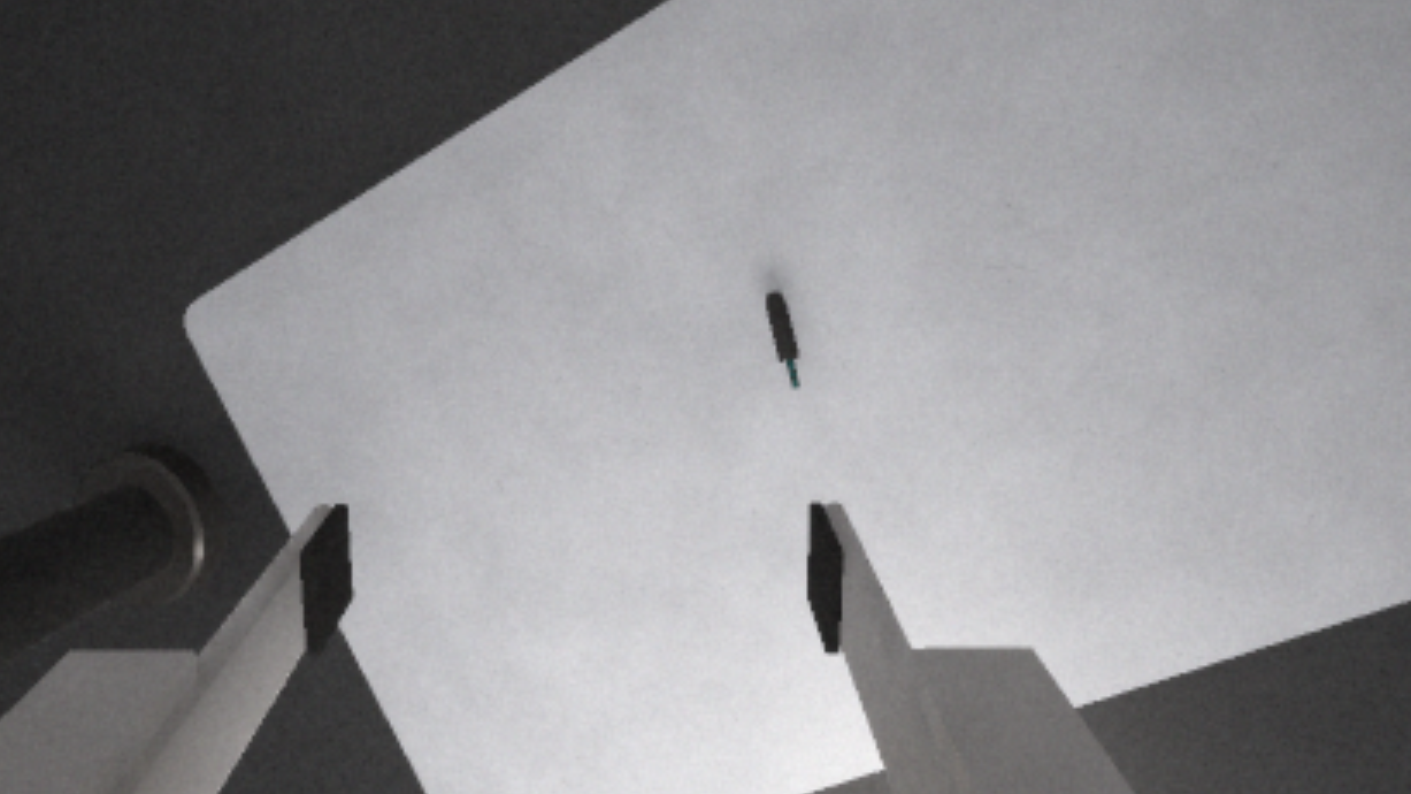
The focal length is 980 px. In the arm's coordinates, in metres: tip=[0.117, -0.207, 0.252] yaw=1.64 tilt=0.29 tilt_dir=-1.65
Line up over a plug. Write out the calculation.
Plug: pixel (784, 333)
Where the gripper would land: (813, 280)
Gap right in the picture ≈ -0.011 m
Gap up in the picture ≈ -0.023 m
Picture right, in the arm's axes = (cos(yaw), sin(yaw)) = (cos(1.64), sin(1.64)) = (-0.069, 0.998)
Picture up, in the arm's axes = (-sin(yaw), cos(yaw)) = (-0.998, -0.069)
Move = gap right × picture right + gap up × picture up = -0.011 × (-0.069, 0.998) + (-0.023) × (-0.998, -0.069) = (0.024, -0.009) m
Target = tip + move = (0.117, -0.207) + (0.024, -0.009) = (0.141, -0.216) m
Distance to move = √(0.024² + (-0.009)²) = 0.026 m
Lined up before the move (within 0.02 m)? 0.026 ≥ 0.02, so no
